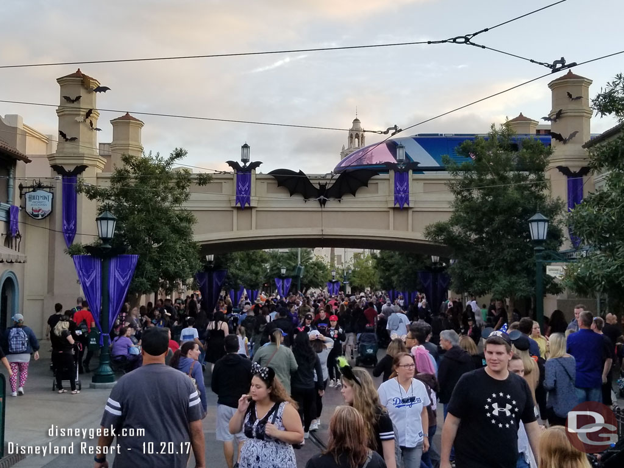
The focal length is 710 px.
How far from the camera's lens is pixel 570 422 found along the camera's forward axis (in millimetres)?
7434

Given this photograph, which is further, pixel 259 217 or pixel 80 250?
pixel 259 217

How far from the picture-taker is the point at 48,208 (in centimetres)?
2372

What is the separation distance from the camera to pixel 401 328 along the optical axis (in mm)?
17094

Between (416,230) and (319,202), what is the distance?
3.71 metres

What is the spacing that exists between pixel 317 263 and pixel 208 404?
6189 centimetres

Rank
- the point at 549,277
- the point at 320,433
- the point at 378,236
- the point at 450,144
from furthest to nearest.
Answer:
the point at 450,144
the point at 378,236
the point at 549,277
the point at 320,433

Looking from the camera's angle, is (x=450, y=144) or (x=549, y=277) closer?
(x=549, y=277)

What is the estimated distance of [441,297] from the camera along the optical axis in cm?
2961

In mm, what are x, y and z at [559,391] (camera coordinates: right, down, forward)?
(2755, 1752, 7852)

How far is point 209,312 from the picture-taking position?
91.7ft

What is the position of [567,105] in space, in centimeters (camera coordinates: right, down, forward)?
(846, -425, 2338)

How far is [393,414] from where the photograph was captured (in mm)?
6367

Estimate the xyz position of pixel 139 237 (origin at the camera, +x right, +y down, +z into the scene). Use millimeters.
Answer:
(-4952, 96, 20234)

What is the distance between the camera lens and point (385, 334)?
2334 centimetres

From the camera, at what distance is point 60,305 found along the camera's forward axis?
55.2 feet

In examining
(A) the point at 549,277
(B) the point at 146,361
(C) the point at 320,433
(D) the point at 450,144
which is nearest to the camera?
(B) the point at 146,361

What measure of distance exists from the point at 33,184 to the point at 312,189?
31.7 ft

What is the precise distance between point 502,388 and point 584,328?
4.68m

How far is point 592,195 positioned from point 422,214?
14.0 m

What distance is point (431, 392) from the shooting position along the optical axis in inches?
304

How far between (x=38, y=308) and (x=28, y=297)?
0.49 m

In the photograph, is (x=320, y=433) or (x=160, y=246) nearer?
(x=320, y=433)
